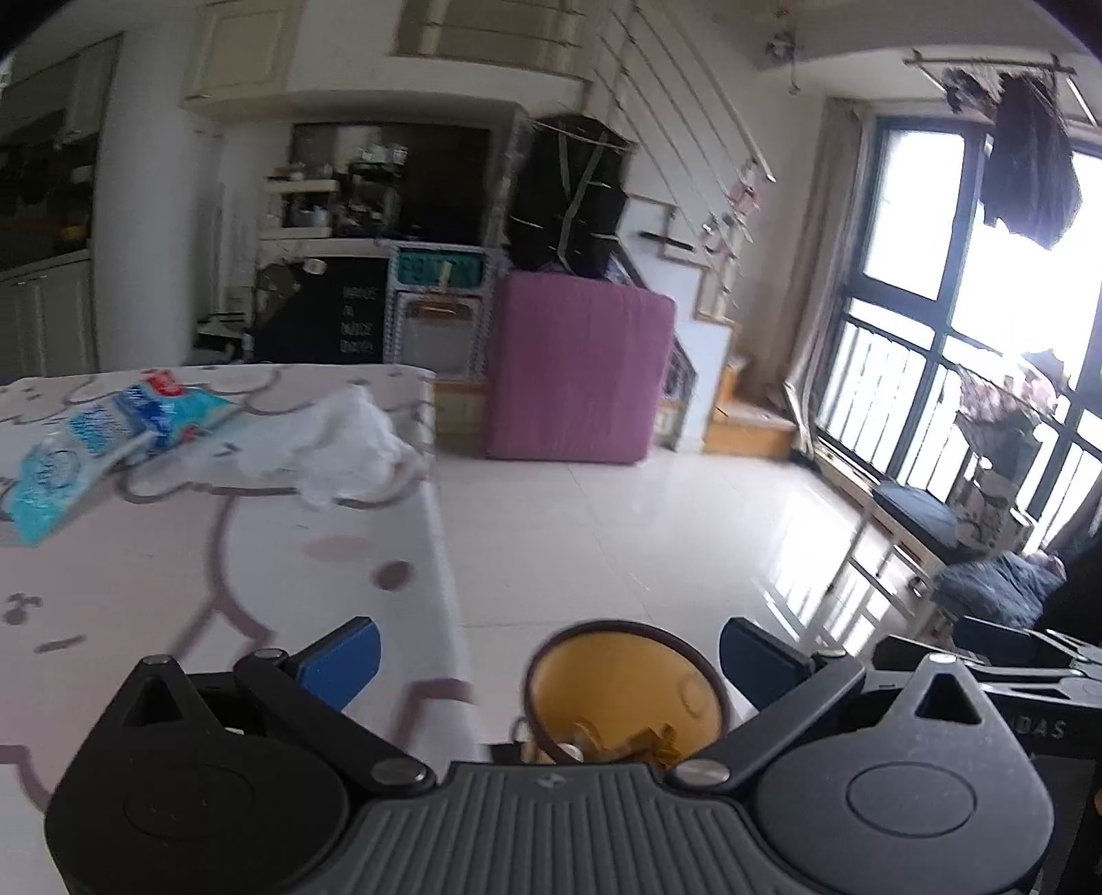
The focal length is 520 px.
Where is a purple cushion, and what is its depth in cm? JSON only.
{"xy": [579, 359], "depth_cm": 196.2}
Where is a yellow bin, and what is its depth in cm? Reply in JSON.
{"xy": [618, 679], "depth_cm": 68.1}
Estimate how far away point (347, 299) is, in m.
1.90
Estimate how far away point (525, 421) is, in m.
2.03
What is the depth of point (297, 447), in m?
0.39
